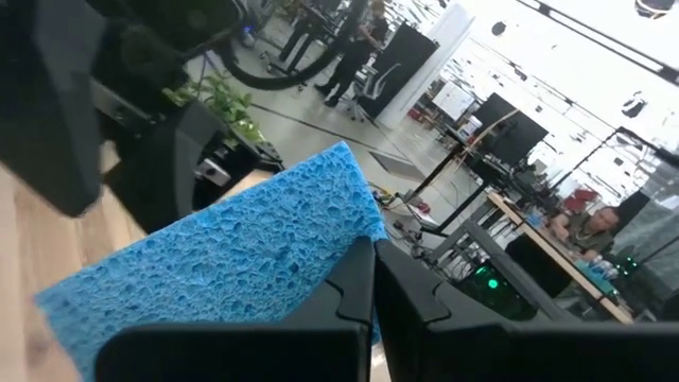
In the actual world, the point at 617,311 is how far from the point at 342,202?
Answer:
296.1 centimetres
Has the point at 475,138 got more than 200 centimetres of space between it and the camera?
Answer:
Yes
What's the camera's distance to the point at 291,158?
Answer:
302.2 centimetres
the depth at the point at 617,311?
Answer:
228.3 centimetres
